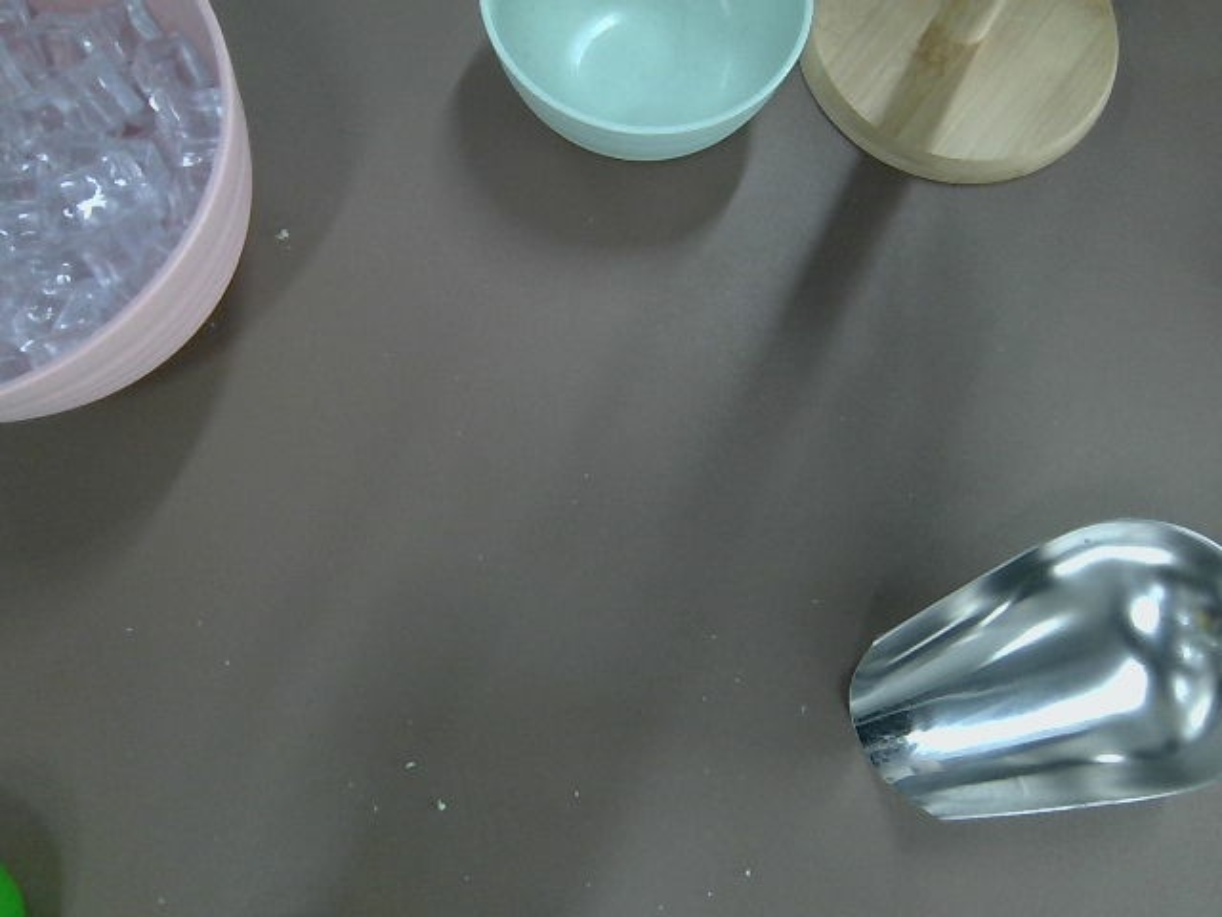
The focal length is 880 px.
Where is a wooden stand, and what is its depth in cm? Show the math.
Position in the image: (965, 79)
Endpoints: (812, 91), (1110, 91)
Size in pixels = 1110 - 812 = 298 px
Actual size ≈ 13.7 cm
Depth = focal length · actual size / size in pixels = 880 · 13.7 / 298 = 40.5 cm
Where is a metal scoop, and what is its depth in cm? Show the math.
Position in the image: (1041, 690)
Endpoints: (1025, 550), (1057, 810)
Size in pixels = √((1057 - 1025)² + (810 - 550)²) = 262 px
Actual size ≈ 9.5 cm
Depth = focal length · actual size / size in pixels = 880 · 9.5 / 262 = 31.9 cm
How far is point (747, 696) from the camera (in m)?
0.348
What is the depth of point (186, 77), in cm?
33.8
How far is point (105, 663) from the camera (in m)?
0.345
